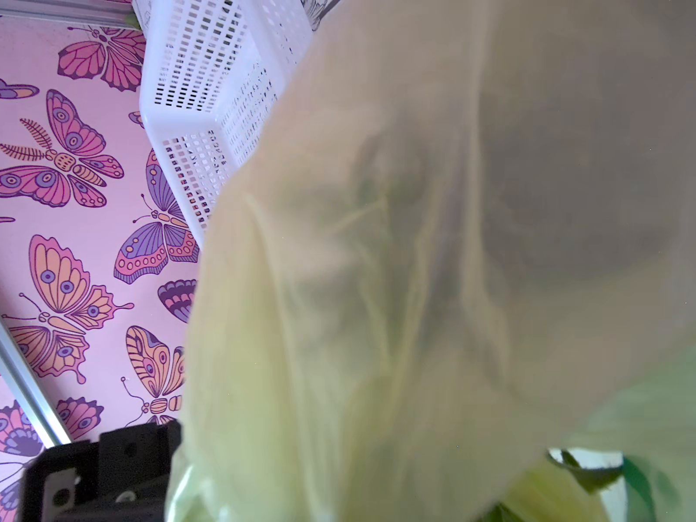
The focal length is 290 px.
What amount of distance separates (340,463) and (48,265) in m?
0.771

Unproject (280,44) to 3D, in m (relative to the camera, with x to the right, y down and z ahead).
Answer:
(-0.053, -0.160, 0.232)

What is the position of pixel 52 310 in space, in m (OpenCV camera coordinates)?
(-0.559, 0.088, 0.580)

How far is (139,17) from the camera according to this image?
0.594 m

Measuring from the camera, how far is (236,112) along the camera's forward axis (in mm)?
464

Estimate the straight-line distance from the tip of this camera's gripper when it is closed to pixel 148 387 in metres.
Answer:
0.770

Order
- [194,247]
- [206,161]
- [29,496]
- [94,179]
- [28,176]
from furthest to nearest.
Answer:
[194,247] > [94,179] > [28,176] > [206,161] > [29,496]

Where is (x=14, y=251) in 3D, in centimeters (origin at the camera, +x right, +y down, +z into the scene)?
(-59.7, -1.6, 54.8)

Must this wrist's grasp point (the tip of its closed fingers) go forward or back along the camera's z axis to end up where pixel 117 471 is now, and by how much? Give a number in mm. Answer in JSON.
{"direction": "forward", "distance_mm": 60}

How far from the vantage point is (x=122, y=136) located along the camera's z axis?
0.655 m

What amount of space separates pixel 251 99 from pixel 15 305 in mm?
555

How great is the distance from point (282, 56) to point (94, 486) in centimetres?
27.5

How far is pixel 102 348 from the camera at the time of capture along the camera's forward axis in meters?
0.629

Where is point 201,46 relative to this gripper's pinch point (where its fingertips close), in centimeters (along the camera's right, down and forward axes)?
(-18.7, -30.0, 27.4)

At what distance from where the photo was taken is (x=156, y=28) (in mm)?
335

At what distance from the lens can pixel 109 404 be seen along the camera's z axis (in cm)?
63.5

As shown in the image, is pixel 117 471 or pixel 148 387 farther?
pixel 148 387

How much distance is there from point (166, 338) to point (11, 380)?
0.236 meters

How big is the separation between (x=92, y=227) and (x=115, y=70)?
0.322 metres

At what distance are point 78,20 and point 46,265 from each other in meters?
0.461

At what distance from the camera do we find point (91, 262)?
618 mm

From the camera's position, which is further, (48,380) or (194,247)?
(194,247)

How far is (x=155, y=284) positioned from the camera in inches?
27.21

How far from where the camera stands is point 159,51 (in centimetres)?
36.3

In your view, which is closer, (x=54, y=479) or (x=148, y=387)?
(x=54, y=479)

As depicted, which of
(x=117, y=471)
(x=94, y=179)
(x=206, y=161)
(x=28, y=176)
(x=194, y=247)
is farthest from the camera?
(x=194, y=247)

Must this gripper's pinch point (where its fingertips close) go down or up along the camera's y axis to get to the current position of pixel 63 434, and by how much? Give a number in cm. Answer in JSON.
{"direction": "down", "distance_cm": 25.2}
